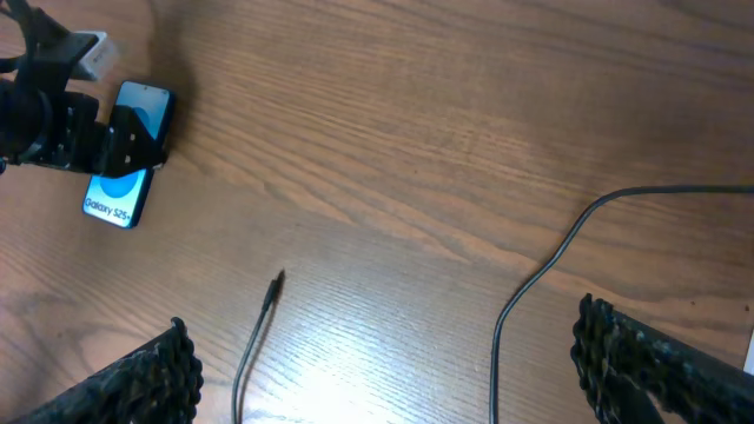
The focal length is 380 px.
Input: Tell me whether the jaws would still fall short of the phone once pushed 45 cm along their axis. Yes or no?
Output: No.
Input: Relative to the TCP, is the phone off to the right? Yes or no?
Output: No.
